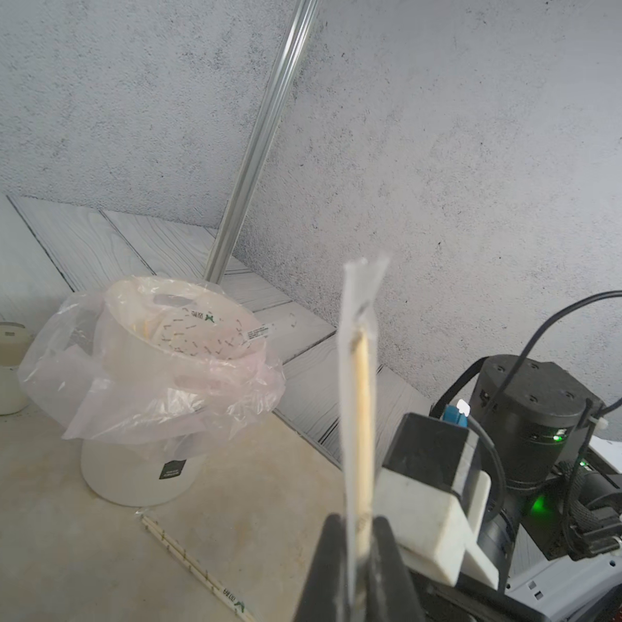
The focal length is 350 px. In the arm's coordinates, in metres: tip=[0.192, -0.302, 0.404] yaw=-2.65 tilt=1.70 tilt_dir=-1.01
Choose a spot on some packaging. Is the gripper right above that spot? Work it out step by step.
Packaging: pixel (153, 368)
Where the gripper would land: below the image
Offset right in the image ≈ -0.147 m
Offset up in the image ≈ 0.258 m
Image right, in the arm's axes = (cos(yaw), sin(yaw)) = (cos(-2.65), sin(-2.65)) = (-0.882, -0.472)
Image up, in the arm's axes = (-sin(yaw), cos(yaw)) = (0.472, -0.882)
Move = offset right · image right + offset up · image up = -0.147 · (-0.882, -0.472) + 0.258 · (0.472, -0.882) = (0.251, -0.158) m
New position = tip + move = (0.192, -0.302) + (0.251, -0.158) = (0.443, -0.460) m
Length of the move = √(0.251² + (-0.158)²) = 0.297 m
Lined up (within 0.02 m)? 0.297 ≥ 0.02, so no
